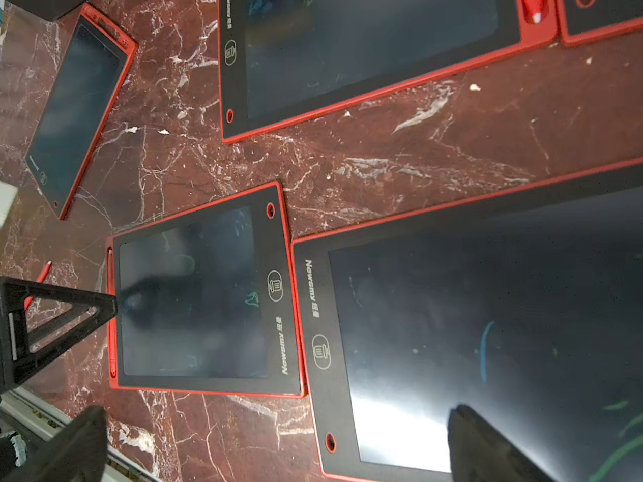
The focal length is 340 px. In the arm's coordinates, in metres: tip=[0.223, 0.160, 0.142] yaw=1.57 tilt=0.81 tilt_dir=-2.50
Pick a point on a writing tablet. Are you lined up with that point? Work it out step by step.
Writing tablet: pixel (203, 328)
Spot straight below the gripper: (392, 351)
Gap right in the image ~ -0.153 m
Gap up in the image ~ 0.003 m
Image right, in the arm's axes = (cos(yaw), sin(yaw)) = (cos(1.57), sin(1.57)) = (0.001, 1.000)
Image up, in the arm's axes = (-sin(yaw), cos(yaw)) = (-1.000, 0.001)
Move = gap right * image right + gap up * image up = -0.153 * (0.001, 1.000) + 0.003 * (-1.000, 0.001) = (-0.003, -0.153) m
Target = tip + move = (0.223, 0.160) + (-0.003, -0.153) = (0.220, 0.007) m
Length of the move = sqrt((-0.003)**2 + (-0.153)**2) = 0.153 m
Lined up (within 0.02 m)? 0.153 >= 0.02, so no
